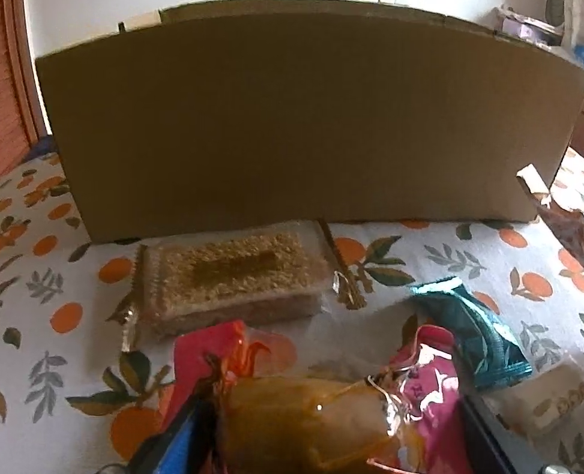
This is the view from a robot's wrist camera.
Measured point to point, the teal packet at pixel (472, 336) and the white packet at pixel (545, 401) are 44 mm apart.
Measured from the camera, the teal packet at pixel (472, 336) is 139 mm away.
Of the white packet at pixel (545, 401) and the sesame bar pack at pixel (233, 278), nearest the camera position is the white packet.
The sesame bar pack at pixel (233, 278) and pixel (54, 341) sit about 102 mm from each other.
The large open cardboard box at pixel (311, 125) sits 177 mm from the camera.
Checking pixel (94, 228) against pixel (391, 348), the one with less depth is pixel (391, 348).
